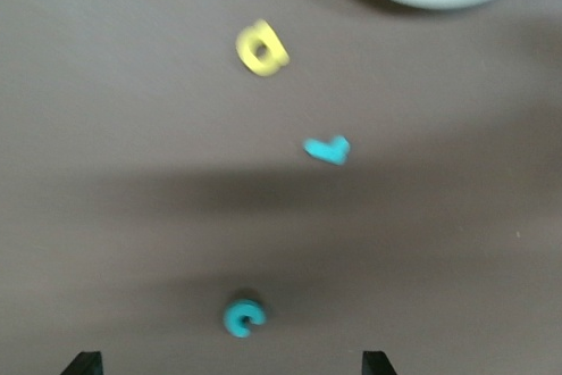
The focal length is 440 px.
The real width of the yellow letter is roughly 1 in.
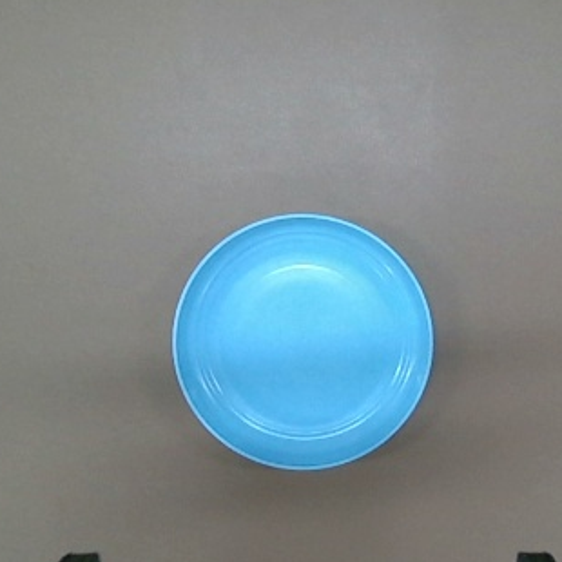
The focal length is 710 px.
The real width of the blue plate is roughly 8 in.
